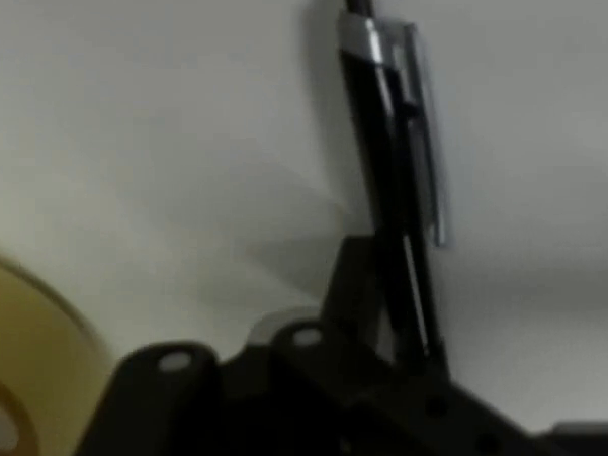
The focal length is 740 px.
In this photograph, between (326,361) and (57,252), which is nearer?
(326,361)

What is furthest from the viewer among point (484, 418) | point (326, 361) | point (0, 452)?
point (0, 452)

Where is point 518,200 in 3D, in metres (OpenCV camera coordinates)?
(0.044, -0.005, 0.148)

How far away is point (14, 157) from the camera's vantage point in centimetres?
16.1

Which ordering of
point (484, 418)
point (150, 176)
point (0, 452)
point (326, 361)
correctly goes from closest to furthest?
point (484, 418) → point (326, 361) → point (0, 452) → point (150, 176)

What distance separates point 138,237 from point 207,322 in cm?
2.4

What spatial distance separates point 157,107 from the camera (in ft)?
0.498

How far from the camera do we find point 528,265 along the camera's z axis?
0.504ft

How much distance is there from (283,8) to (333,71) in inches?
0.58

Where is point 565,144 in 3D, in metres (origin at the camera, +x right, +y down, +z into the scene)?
(0.052, -0.017, 0.141)

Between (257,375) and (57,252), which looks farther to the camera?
(57,252)

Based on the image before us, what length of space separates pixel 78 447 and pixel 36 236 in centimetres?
7.8

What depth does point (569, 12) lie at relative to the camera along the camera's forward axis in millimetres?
130

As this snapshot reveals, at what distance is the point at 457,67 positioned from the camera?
0.454 ft

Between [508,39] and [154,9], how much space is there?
0.066 meters

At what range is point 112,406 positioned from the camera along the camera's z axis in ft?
0.348

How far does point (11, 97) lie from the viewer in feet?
0.511

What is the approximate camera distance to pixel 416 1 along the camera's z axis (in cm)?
13.4

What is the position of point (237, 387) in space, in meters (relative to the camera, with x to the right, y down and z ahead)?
(-0.009, 0.024, 0.117)

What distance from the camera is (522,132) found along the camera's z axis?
0.142 m

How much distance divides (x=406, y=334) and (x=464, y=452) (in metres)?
0.077

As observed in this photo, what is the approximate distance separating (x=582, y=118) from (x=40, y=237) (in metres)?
0.114

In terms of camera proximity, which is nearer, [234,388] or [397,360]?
[234,388]
